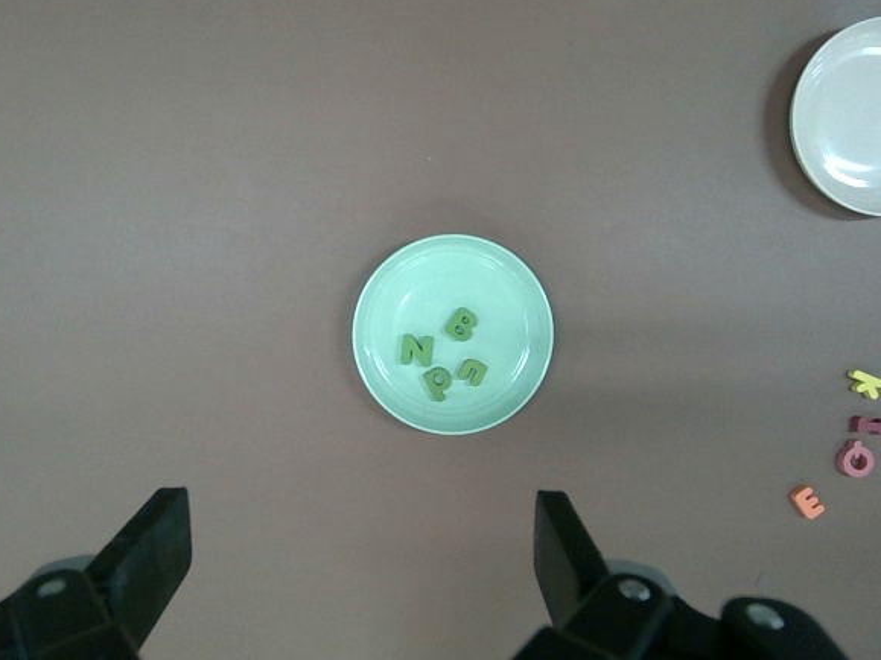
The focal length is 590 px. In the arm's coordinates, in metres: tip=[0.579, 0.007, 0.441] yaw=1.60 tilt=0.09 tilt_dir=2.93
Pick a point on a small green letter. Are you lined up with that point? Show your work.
Small green letter: at (463, 321)
Where the gripper would land: (381, 361)
Gap right in the picture ≈ 0.084 m
Gap up in the picture ≈ 0.040 m
Picture right, in the arm's axes = (cos(yaw), sin(yaw)) = (cos(1.60), sin(1.60)) = (-0.029, 1.000)
Picture up, in the arm's axes = (-sin(yaw), cos(yaw)) = (-1.000, -0.029)
Move = gap right × picture right + gap up × picture up = 0.084 × (-0.029, 1.000) + 0.040 × (-1.000, -0.029) = (-0.042, 0.083) m
Target = tip + move = (0.579, 0.007) + (-0.042, 0.083) = (0.537, 0.090) m
Distance to move = √((-0.042)² + 0.083²) = 0.093 m
Lined up (within 0.02 m)? 0.093 ≥ 0.02, so no
